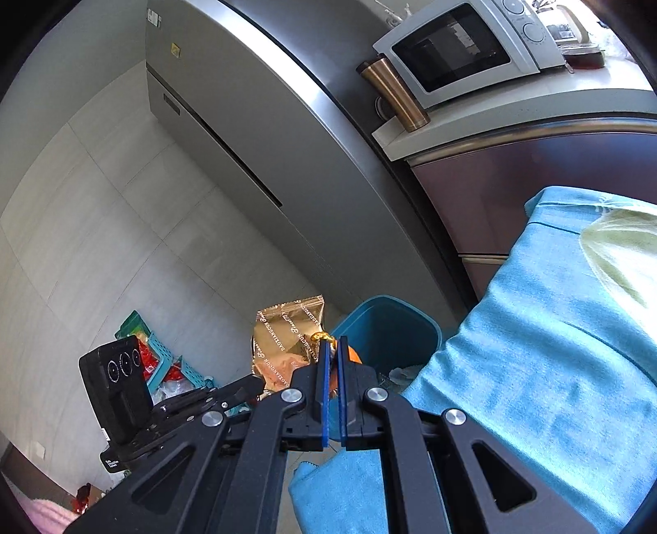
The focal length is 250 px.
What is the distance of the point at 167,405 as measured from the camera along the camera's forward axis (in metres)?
0.194

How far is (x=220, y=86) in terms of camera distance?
517mm

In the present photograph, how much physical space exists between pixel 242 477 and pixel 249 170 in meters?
1.024

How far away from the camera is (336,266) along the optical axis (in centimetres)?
108.9

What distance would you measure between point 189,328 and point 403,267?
44.32 inches

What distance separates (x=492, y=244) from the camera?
556 mm

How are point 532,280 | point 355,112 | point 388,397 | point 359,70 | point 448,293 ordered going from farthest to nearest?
point 448,293 > point 355,112 > point 359,70 > point 532,280 > point 388,397

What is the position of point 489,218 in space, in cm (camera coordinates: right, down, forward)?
(38.0, -15.7, 50.1)

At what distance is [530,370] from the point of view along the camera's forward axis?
0.426 ft

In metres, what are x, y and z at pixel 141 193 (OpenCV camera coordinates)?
(-1.009, -0.487, 1.009)

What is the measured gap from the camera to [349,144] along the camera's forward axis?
0.516 m

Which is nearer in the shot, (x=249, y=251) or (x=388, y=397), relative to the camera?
(x=388, y=397)

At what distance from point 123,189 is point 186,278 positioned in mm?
637

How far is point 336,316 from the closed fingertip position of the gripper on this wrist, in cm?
151.4

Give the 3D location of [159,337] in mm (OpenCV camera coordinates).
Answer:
(-918, 286, 1112)

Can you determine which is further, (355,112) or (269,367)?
(355,112)

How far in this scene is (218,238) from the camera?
49.48 inches

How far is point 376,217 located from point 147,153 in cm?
130.3

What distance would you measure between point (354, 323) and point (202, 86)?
33.45 inches

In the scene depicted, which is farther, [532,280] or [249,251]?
[249,251]

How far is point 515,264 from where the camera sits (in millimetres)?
194

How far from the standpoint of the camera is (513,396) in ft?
0.420

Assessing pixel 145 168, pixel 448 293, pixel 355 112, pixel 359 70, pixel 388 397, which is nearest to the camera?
pixel 388 397

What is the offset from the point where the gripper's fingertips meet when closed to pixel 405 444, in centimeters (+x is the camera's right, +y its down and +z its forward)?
(1.9, 0.6, -7.4)

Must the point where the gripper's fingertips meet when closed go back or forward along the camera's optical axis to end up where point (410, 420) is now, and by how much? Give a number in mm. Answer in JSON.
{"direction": "back", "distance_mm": 64}

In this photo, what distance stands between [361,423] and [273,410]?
28 mm

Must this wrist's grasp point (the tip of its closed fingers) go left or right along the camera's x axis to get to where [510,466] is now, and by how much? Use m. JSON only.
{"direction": "right", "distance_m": 0.047}
